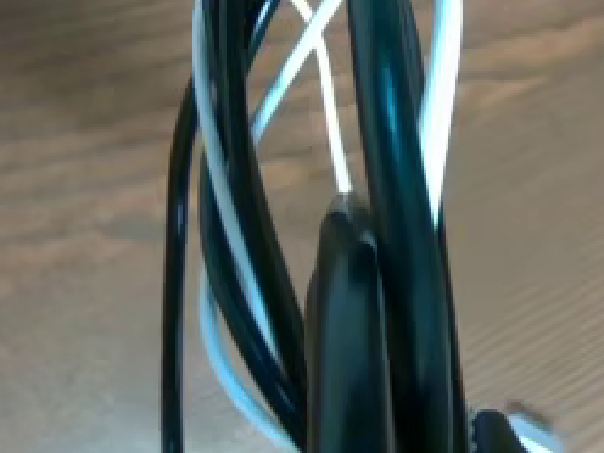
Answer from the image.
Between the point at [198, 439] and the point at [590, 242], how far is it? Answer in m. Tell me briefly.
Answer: Straight-line distance, the point at [590, 242] to the point at [198, 439]: 0.192 m.
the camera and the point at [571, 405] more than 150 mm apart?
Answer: Yes
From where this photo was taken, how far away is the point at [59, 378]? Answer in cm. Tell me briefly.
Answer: The z-distance from the camera to the point at [59, 378] is 29.8 cm.
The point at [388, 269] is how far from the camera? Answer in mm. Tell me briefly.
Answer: From where the picture was taken, the point at [388, 269] is about 78 mm away.
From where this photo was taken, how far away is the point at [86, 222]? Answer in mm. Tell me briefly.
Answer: From the lens, the point at [86, 222] is about 305 mm away.
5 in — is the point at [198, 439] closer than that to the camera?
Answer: No
